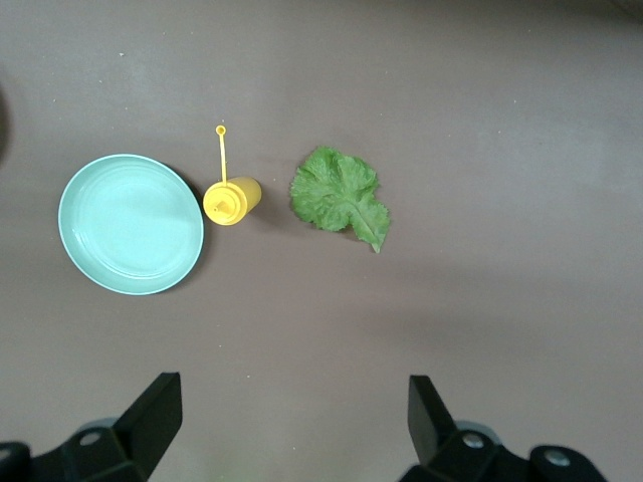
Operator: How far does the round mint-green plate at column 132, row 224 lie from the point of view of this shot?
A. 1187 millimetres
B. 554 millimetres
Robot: B. 554 millimetres
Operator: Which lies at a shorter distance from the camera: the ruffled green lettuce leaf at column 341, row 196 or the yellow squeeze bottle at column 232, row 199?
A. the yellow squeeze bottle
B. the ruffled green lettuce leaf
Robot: A. the yellow squeeze bottle
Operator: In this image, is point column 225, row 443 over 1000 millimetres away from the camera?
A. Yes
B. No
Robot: B. No
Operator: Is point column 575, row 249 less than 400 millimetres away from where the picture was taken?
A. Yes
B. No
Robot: B. No
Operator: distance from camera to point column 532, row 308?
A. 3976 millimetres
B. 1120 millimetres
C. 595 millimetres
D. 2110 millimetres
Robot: C. 595 millimetres
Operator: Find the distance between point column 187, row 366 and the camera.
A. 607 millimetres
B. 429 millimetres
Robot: A. 607 millimetres
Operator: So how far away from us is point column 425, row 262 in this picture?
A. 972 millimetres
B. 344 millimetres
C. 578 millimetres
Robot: C. 578 millimetres
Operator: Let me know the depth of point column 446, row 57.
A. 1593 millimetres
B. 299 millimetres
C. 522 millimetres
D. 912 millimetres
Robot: C. 522 millimetres
